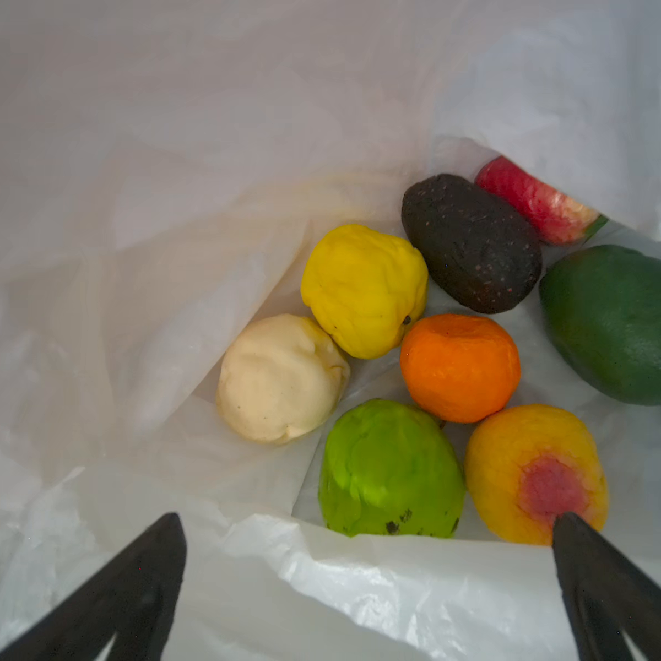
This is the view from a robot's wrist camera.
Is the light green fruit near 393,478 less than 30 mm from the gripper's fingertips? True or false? False
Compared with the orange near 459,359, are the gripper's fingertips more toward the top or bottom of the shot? Bottom
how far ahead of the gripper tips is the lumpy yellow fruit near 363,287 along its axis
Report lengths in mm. 115
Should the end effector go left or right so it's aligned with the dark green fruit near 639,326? right
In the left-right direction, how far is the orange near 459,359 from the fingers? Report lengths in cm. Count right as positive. 4.3
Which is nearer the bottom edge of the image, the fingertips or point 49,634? Point 49,634
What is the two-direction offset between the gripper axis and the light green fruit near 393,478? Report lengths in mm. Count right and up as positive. (10, -48)
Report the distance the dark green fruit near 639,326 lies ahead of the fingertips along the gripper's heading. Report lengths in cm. 8.9
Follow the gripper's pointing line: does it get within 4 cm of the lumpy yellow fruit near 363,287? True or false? True
